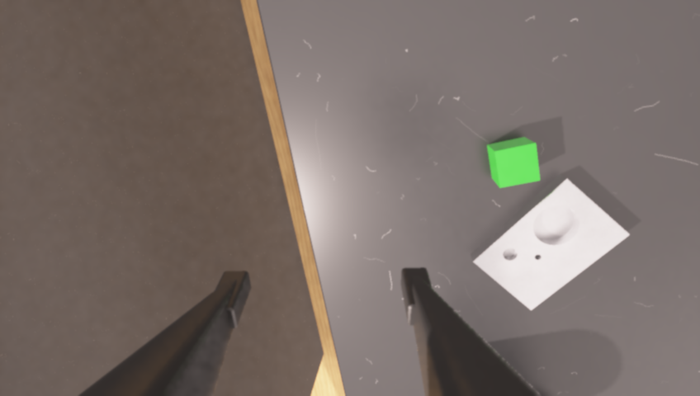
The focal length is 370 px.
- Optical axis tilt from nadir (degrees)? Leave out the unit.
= 20
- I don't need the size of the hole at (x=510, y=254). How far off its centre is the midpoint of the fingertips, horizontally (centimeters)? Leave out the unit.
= 13.7
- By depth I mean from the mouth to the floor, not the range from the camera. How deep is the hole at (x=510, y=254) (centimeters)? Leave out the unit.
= 0.7
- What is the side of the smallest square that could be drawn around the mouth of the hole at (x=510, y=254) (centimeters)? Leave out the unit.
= 1.1
